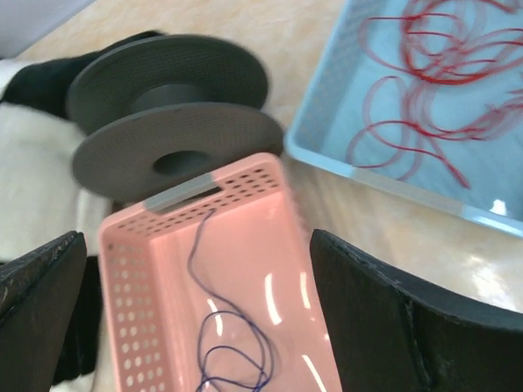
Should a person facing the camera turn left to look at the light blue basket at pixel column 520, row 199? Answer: yes
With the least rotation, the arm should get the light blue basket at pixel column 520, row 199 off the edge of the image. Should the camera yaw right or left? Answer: left
